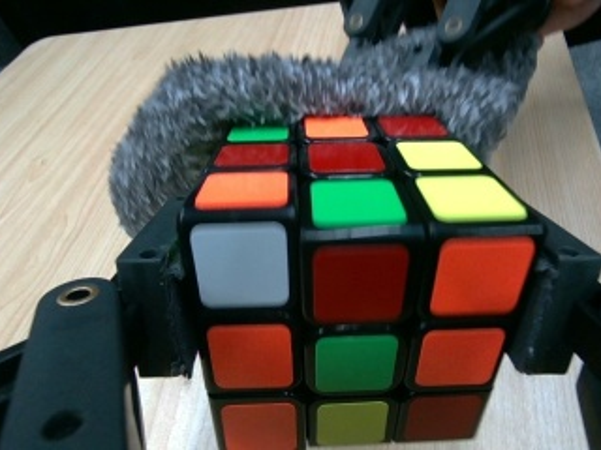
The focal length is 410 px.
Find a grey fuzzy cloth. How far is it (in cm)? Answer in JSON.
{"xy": [235, 89], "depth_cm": 10.4}
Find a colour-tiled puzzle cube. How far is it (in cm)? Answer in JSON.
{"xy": [361, 239], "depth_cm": 6.6}
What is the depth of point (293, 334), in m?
0.077
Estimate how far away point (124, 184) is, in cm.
11.7
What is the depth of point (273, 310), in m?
0.074
